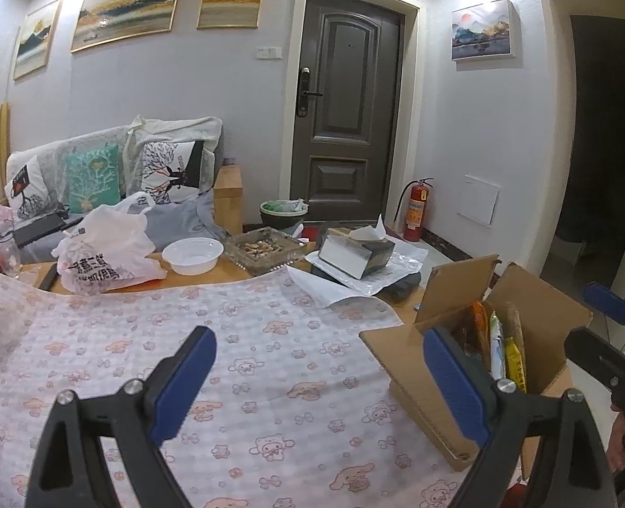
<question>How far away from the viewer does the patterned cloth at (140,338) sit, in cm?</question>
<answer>36.0 centimeters</answer>
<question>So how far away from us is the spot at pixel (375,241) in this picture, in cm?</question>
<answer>51.7 centimeters</answer>
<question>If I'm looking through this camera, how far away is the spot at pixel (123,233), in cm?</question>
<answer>43.7 centimeters</answer>
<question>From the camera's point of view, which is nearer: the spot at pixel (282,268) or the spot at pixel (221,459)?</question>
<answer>the spot at pixel (221,459)</answer>
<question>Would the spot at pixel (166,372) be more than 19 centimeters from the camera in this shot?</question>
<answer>no</answer>
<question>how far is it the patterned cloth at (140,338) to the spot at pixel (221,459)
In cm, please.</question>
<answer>24.0 centimeters</answer>
